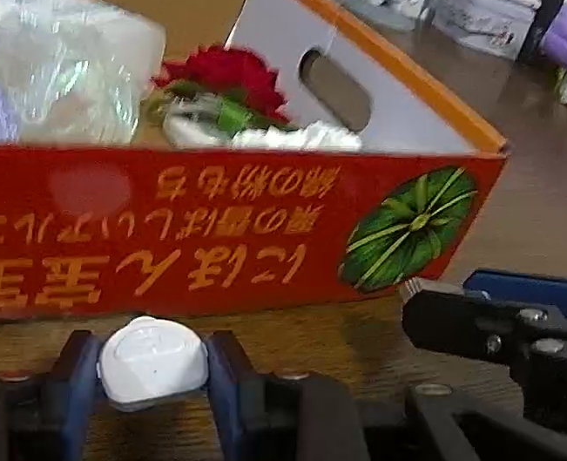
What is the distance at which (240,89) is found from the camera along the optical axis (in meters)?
0.292

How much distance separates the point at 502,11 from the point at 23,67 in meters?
0.640

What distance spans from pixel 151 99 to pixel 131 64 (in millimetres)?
22

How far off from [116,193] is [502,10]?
66.8 cm

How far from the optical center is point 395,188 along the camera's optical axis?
8.64 inches

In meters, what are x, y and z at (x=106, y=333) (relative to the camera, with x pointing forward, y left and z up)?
(0.195, 0.054, -0.032)

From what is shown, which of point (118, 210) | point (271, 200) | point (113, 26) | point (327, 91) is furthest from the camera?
point (327, 91)

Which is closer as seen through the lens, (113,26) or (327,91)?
(113,26)

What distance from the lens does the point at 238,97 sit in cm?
29.4

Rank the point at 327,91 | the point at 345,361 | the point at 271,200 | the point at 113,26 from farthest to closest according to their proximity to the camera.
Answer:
the point at 327,91 → the point at 113,26 → the point at 345,361 → the point at 271,200

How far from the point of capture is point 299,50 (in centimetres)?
36.0

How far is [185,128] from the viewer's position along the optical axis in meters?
0.304

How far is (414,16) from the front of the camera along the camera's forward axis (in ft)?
2.507

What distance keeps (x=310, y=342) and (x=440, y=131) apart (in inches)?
4.26

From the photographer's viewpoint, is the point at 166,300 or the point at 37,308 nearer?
the point at 37,308

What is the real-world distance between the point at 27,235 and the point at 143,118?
0.166 m

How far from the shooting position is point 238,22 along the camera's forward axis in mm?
406

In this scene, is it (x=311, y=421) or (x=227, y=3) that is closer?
(x=311, y=421)

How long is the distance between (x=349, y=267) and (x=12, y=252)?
0.123m

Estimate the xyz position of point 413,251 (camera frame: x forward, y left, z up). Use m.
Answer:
(0.252, -0.051, -0.008)

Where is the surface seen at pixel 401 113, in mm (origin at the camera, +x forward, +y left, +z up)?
(294, -55, 52)

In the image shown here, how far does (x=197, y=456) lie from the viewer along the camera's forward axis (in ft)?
0.580

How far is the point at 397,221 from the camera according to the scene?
0.233 m
